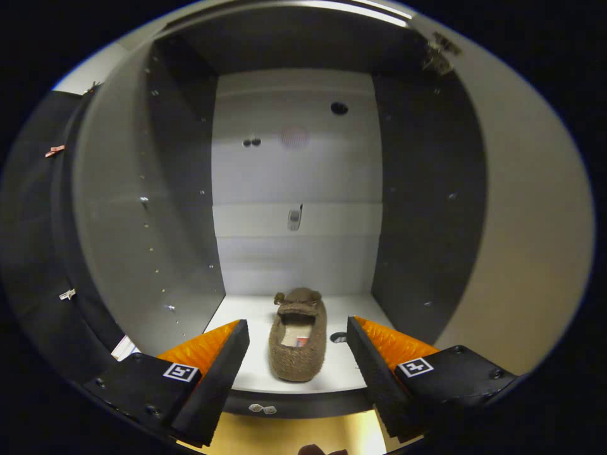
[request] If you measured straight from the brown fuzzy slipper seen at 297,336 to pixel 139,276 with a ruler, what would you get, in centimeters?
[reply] 24 cm
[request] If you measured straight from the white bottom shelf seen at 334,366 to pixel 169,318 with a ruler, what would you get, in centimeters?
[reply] 23 cm
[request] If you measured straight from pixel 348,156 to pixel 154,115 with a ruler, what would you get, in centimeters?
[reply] 34 cm
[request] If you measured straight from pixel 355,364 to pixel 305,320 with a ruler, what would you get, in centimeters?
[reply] 12 cm
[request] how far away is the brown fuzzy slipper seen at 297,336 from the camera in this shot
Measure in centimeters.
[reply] 27 cm
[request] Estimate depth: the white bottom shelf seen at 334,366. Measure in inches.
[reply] 8 in
